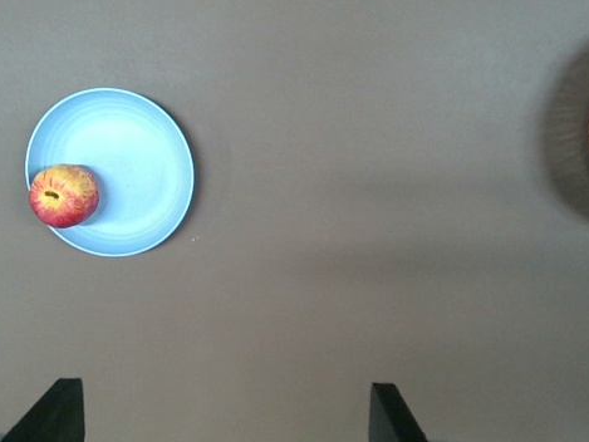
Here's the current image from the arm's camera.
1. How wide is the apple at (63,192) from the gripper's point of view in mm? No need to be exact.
75
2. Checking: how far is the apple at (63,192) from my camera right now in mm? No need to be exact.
539
